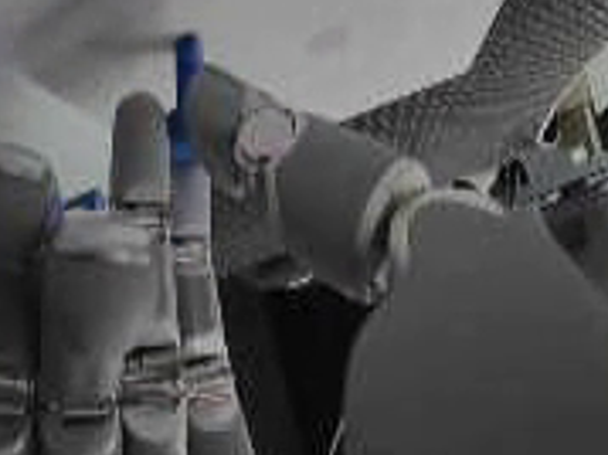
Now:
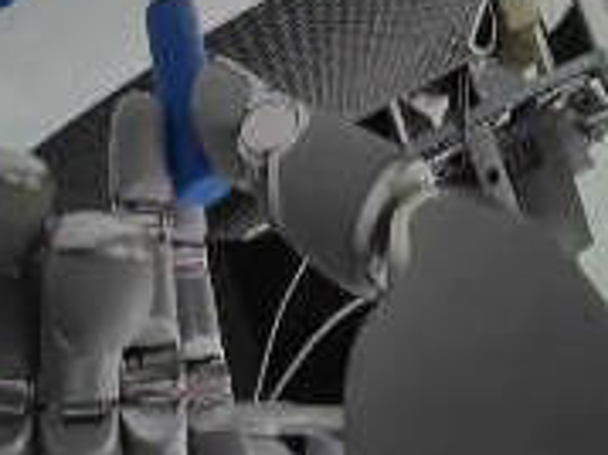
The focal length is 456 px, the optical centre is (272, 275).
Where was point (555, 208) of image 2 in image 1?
[598, 292]
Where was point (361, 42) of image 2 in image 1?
[445, 138]
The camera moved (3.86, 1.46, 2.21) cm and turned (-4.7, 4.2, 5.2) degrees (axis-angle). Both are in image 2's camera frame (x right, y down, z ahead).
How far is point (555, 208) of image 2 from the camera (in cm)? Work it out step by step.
Match in image 1: (598, 292)
Lens distortion: too large to triangulate
Estimated depth ≈ 115.0 cm
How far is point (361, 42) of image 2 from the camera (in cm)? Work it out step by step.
Match in image 1: (445, 138)
Lens distortion: too large to triangulate
Estimated depth ≈ 34.6 cm
